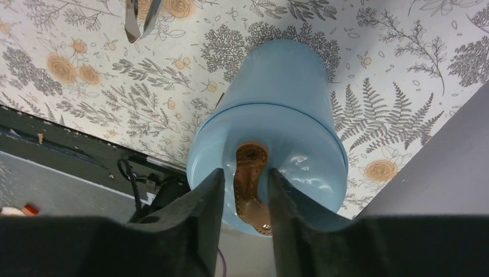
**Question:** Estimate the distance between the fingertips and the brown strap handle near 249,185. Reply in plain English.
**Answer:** The brown strap handle near 249,185 lies roughly 1.1 cm from the fingertips.

